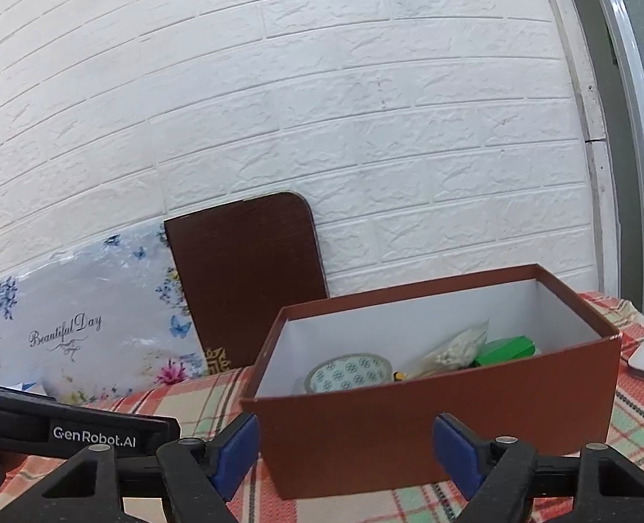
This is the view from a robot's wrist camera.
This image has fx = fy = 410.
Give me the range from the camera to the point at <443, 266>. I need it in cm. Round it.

63 cm

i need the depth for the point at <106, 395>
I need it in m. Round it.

0.61 m

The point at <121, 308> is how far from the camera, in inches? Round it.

23 in

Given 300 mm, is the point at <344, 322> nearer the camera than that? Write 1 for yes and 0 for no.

0

